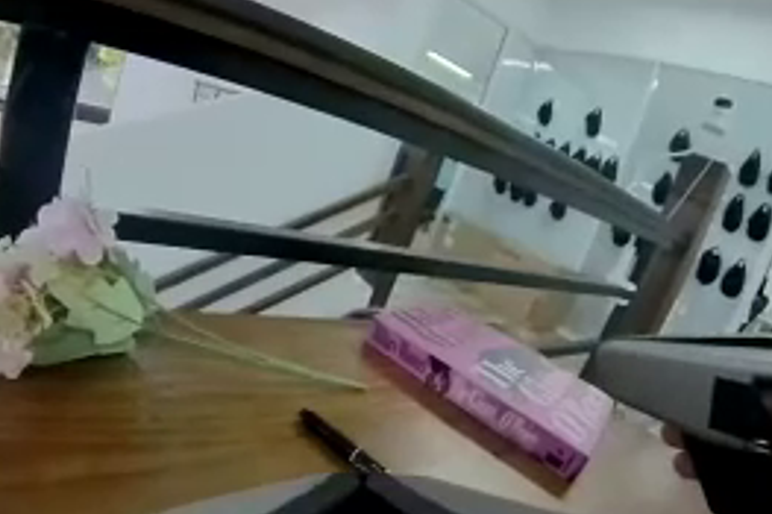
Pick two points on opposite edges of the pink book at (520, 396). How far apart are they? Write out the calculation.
Physical span ≈ 24.2 cm
Edge pixels: (383, 311), (595, 442)
Span in the image = √((595 - 383)² + (442 - 311)²) = 249 px
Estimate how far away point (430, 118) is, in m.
0.52
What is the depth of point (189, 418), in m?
0.27
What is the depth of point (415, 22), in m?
3.17
